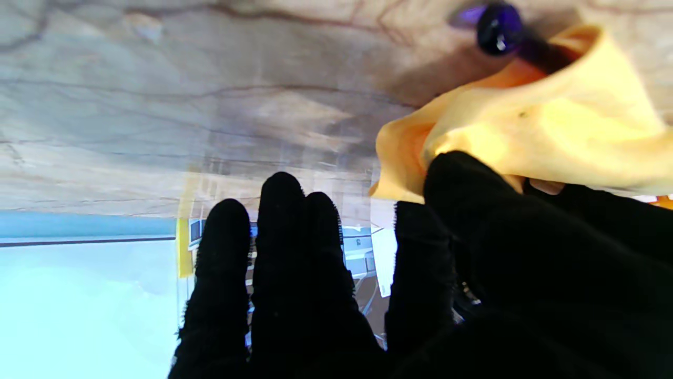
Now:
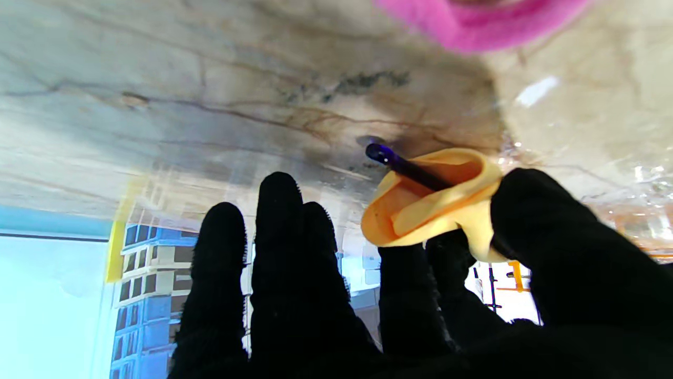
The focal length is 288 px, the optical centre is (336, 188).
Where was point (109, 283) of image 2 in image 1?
[182, 278]
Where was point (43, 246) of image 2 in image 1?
[118, 249]
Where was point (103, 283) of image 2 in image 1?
[177, 279]
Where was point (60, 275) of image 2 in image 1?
[137, 275]
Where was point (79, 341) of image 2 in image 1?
[163, 336]
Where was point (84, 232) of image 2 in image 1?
[152, 232]
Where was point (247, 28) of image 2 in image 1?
out of view
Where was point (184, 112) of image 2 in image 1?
[212, 32]
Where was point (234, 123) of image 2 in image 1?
[280, 38]
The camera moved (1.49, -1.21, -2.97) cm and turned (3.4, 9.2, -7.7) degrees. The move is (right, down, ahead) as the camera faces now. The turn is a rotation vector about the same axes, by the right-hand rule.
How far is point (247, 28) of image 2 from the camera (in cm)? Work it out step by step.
In image 1: out of view, so can't triangulate
Depth ~ 6.0 cm
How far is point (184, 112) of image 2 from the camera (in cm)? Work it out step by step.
In image 1: (212, 32)
Lens distortion: small
With the camera's turn undone = (212, 32) rotated by (-3.4, -9.2, 7.7) degrees = (181, 23)
Disparity in y = 23 - 112 = -89 px
Pixels from centre = 23 - 188 = -165 px
Depth = (focal length * move down - pixels from centre * move ahead) / disparity = (288 * (-1.21) - (-165) * (-2.97)) / (-89) = (-348.48 - 490.05) / (-89) = -838.53 / (-89) = 9.4 cm
